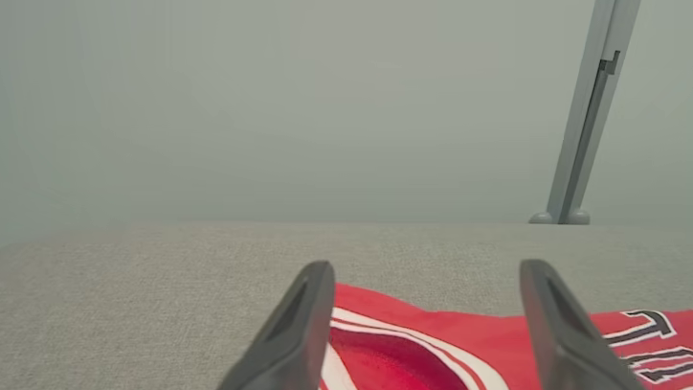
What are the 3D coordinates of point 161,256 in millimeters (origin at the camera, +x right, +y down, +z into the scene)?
(-146, 51, 405)

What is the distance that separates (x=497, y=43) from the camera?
0.652 m

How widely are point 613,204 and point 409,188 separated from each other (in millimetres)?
366

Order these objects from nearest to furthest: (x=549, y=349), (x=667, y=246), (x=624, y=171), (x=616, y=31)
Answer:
(x=549, y=349)
(x=667, y=246)
(x=616, y=31)
(x=624, y=171)

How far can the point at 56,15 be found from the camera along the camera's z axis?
65.9cm

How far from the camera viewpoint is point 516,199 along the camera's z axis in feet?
2.464

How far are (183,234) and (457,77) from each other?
0.428 metres

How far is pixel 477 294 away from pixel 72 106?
0.619m

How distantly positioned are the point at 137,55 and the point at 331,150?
27.3 centimetres

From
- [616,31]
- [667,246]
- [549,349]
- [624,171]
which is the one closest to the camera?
[549,349]

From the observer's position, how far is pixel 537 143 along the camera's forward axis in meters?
0.709

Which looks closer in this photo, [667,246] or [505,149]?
[667,246]

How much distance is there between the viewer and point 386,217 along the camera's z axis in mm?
766

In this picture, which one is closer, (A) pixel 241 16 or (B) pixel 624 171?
(A) pixel 241 16

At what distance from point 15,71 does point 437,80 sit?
1.797 ft

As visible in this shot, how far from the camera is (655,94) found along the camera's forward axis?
673mm

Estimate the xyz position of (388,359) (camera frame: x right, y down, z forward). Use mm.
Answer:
(21, 86, 239)

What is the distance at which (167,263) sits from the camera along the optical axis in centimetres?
39.5

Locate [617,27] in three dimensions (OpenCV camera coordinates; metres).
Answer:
(0.390, -0.247, 0.641)

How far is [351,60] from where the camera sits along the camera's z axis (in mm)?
670

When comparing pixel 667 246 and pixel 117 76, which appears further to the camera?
pixel 117 76

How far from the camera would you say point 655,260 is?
37.5 cm

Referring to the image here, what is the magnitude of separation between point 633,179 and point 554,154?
16.0 cm
